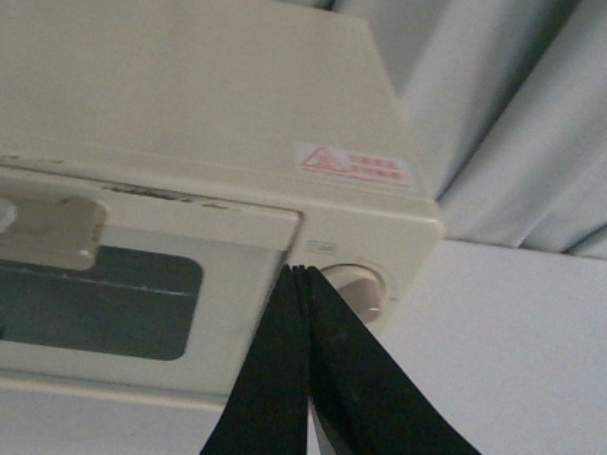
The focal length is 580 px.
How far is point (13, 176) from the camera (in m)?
0.226
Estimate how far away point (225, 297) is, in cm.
27.8
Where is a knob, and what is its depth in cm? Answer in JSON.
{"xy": [358, 289], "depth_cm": 26.0}
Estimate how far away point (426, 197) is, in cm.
25.4
